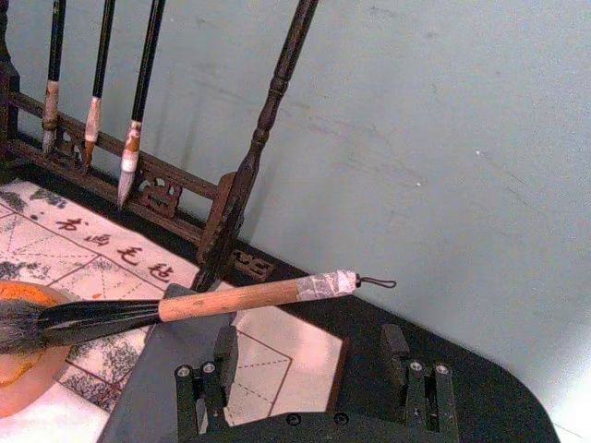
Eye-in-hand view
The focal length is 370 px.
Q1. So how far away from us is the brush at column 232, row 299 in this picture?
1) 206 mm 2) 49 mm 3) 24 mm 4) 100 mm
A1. 1

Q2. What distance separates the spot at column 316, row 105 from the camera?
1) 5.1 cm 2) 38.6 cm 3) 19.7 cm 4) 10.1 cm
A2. 2

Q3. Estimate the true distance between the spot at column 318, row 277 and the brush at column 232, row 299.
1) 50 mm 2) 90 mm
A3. 1

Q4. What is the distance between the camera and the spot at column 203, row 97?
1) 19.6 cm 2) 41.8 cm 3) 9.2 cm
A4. 2

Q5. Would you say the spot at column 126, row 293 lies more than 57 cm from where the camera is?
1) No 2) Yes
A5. 1

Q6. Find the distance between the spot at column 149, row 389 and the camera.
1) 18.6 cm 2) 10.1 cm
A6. 1

